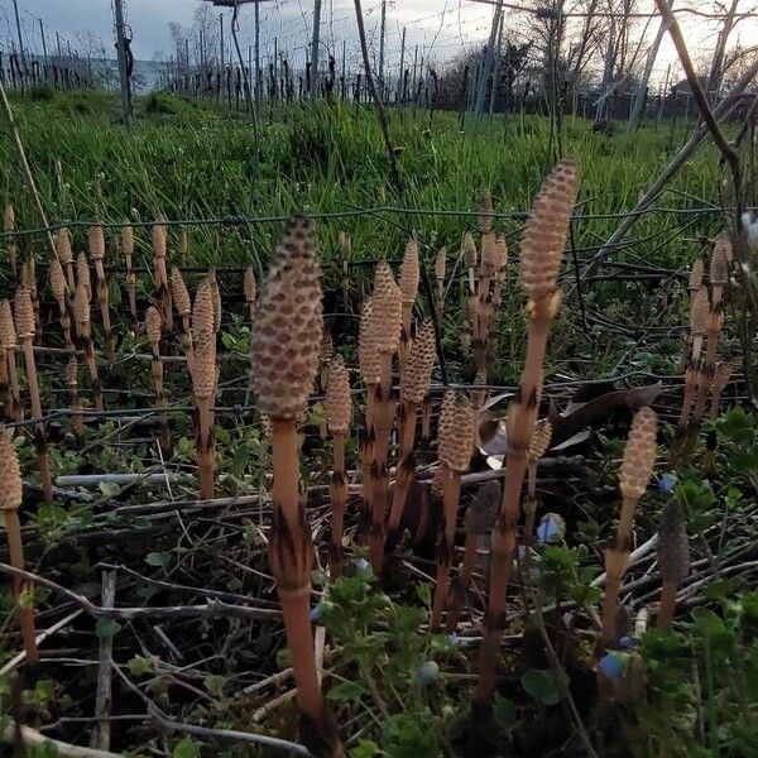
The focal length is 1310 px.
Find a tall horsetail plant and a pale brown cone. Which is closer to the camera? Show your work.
Tall horsetail plant: at (528, 394), depth ~ 37.3 cm
Pale brown cone: at (288, 325), depth ~ 31.9 cm
Compare the depths: 31.9 < 37.3
Answer: pale brown cone
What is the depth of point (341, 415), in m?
0.467
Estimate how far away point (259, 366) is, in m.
0.324
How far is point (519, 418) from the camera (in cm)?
37.4
